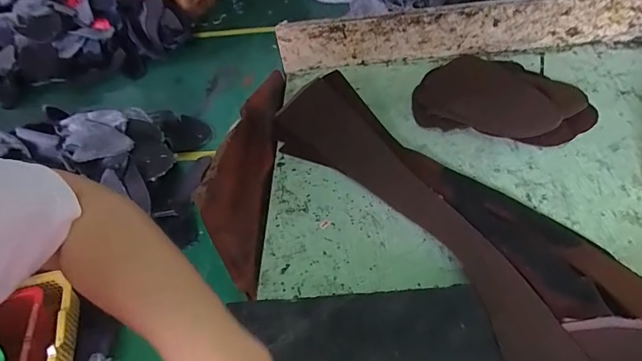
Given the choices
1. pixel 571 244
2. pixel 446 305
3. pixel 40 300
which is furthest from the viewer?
pixel 40 300

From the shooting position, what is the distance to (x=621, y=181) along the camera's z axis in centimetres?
40.3

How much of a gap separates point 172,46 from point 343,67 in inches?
77.45

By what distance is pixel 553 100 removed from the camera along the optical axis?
18.55 inches

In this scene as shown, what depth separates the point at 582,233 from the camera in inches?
14.58

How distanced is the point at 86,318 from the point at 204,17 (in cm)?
187.8

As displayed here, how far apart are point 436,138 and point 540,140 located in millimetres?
111

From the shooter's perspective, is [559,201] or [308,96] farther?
[308,96]

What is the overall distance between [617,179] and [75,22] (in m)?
2.539

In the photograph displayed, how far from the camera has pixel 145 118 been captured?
1.536 m

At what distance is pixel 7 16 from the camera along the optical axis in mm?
2060

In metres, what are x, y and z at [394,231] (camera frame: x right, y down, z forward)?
(0.072, 0.051, 0.395)

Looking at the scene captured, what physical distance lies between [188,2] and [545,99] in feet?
7.500

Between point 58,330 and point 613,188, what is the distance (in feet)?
3.911

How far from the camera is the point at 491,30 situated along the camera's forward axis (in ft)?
1.824

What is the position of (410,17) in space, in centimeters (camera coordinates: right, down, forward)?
(12.3, -22.3, 54.5)

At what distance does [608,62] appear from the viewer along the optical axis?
0.529 m

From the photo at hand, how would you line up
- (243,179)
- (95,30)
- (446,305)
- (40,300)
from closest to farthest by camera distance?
(446,305) < (243,179) < (40,300) < (95,30)

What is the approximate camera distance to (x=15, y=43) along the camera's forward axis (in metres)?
2.096

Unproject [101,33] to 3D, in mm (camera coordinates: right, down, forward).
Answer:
(-1165, -785, 2118)

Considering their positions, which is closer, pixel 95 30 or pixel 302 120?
pixel 302 120

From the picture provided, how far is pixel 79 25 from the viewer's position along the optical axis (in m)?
2.168

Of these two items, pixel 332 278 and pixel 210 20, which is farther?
pixel 210 20
